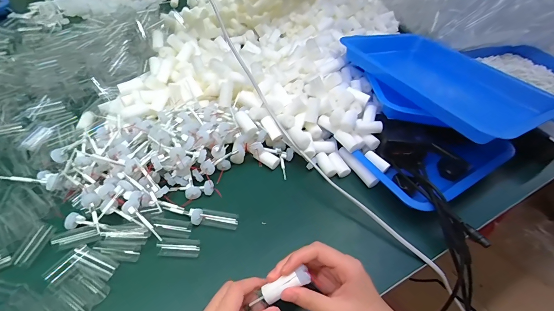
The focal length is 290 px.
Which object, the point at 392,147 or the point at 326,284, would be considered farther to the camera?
the point at 392,147

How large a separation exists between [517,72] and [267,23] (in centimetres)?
66.8

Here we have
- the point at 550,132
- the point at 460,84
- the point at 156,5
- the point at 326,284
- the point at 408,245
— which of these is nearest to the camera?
the point at 326,284

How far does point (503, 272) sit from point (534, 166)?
36.31 inches

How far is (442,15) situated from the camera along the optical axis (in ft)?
2.304

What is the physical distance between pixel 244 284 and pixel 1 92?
21.78 inches

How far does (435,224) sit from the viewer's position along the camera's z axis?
1.311 ft

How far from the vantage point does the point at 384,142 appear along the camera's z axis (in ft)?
1.536

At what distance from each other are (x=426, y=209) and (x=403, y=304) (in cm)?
22.9

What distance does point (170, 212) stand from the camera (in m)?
0.397

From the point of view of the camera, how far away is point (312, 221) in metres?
0.417

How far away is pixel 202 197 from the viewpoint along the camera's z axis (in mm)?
420

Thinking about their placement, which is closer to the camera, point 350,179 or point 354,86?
point 350,179

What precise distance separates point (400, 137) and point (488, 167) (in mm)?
161

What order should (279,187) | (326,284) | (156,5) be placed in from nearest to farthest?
1. (326,284)
2. (279,187)
3. (156,5)

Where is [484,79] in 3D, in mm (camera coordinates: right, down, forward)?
(419, -153, 590)

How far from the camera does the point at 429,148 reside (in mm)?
474

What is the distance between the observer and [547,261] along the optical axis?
3.901 feet

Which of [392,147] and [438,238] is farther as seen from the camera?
[392,147]

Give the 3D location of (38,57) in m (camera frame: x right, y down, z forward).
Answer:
(-0.459, -0.189, 0.560)

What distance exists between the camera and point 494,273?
116.8 centimetres

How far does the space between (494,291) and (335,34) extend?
45.94 inches

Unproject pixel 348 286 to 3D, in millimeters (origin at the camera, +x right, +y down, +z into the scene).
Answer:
(70, 128, 286)
